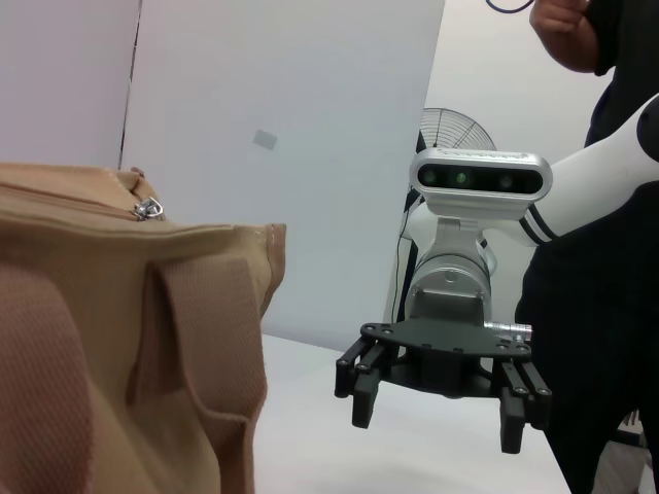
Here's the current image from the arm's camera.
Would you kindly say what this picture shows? A white robot arm with a black gripper and a camera faces a tan fabric bag over a white surface, with a person in dark clothing behind it.
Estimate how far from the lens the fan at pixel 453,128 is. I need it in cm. The camera sees the fan at pixel 453,128 at a depth of 217.1 cm.
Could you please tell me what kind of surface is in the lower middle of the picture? A plain white surface.
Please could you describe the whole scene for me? A tan fabric bag with a zip and wide straps fills the left side, and a white robot arm with a camera and a black two-fingered gripper is on the right. Behind the arm are a person in dark clothing, whose face is out of view, and part of a fan with a wire guard. The surface below and the panels in the background are plain and pale.
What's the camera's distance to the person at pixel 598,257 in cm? The camera depth at the person at pixel 598,257 is 101.2 cm.
